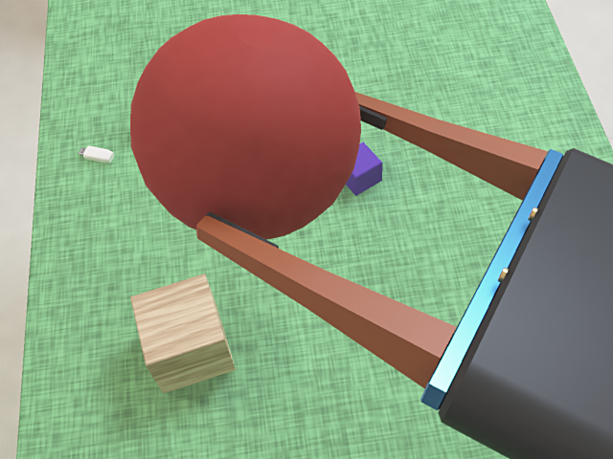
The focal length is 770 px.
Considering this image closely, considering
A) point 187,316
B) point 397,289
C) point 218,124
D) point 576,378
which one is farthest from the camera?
point 397,289

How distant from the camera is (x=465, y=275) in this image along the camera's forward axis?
64.1 centimetres

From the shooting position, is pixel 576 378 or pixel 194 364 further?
pixel 194 364

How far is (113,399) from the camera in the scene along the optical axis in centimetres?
60.2

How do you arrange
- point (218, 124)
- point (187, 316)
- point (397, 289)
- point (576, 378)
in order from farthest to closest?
1. point (397, 289)
2. point (187, 316)
3. point (218, 124)
4. point (576, 378)

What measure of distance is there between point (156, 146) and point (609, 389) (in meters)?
0.156

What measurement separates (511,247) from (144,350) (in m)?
0.364

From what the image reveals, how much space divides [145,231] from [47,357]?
0.136 metres

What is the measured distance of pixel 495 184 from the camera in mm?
296

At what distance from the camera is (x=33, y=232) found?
2.270 feet

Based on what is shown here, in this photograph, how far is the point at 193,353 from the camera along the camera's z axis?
0.561 meters

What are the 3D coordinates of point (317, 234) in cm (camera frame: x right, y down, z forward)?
(1.0, 0.5, 67.2)

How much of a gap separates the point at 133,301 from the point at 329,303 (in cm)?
37.8

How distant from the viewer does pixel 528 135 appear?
28.17 inches

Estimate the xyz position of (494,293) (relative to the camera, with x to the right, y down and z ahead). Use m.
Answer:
(0.059, 0.020, 0.241)

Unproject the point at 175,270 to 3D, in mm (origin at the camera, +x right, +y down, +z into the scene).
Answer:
(-113, 35, 661)

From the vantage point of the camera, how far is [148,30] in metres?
0.823

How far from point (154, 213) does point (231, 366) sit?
173mm

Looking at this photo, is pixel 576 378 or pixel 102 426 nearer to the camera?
pixel 576 378

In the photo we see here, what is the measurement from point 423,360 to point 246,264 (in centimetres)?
6.3

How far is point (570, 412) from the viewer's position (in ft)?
0.667

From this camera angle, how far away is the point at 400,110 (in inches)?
12.00

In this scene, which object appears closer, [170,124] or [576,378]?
[576,378]
